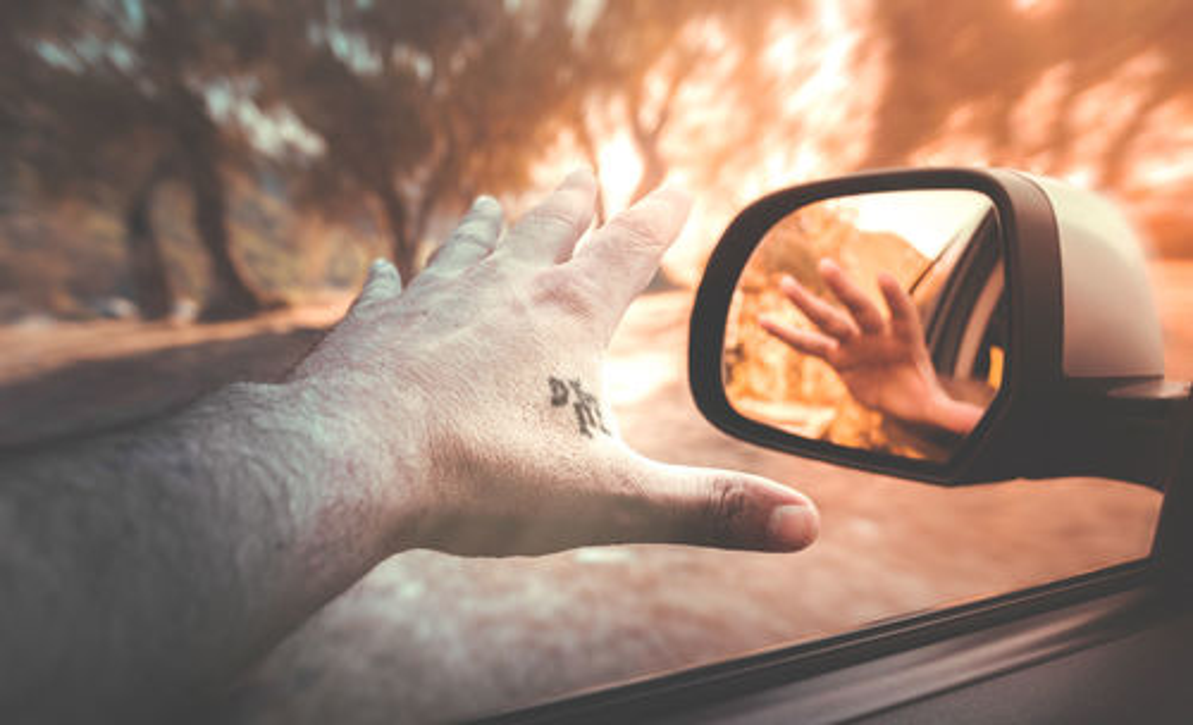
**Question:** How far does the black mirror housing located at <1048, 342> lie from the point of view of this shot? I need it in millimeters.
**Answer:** The black mirror housing located at <1048, 342> has a depth from the camera of 269 mm.

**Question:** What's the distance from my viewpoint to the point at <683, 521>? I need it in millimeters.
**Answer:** The point at <683, 521> sits 299 mm from the camera.

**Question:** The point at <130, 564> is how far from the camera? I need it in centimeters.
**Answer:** The depth of the point at <130, 564> is 18.9 cm.

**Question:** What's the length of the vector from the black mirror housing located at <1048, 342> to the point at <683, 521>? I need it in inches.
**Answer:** The segment joining the black mirror housing located at <1048, 342> and the point at <683, 521> has a length of 6.6 in.

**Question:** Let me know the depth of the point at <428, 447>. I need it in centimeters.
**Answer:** The point at <428, 447> has a depth from the camera of 26.5 cm.

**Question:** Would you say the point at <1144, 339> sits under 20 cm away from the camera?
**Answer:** No.

